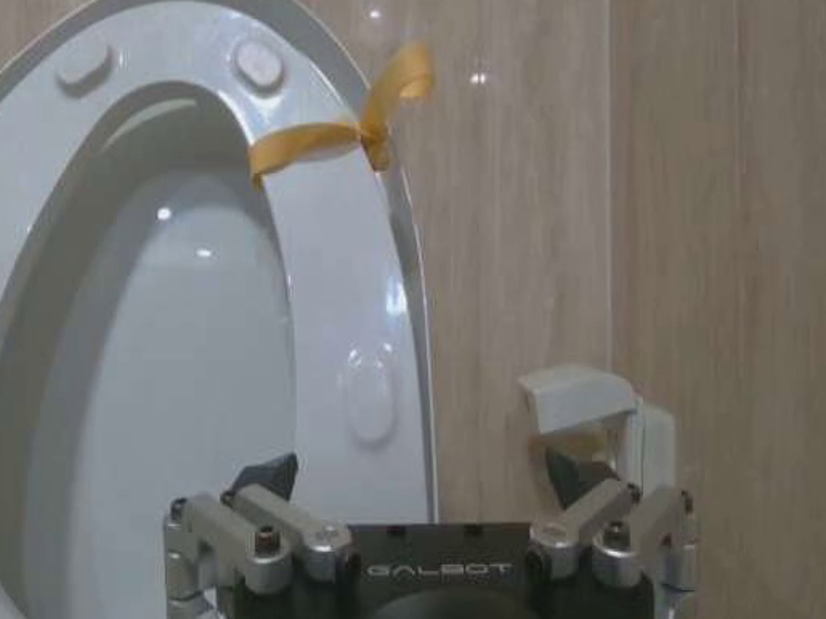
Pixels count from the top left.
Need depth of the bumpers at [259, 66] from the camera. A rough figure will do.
38 cm
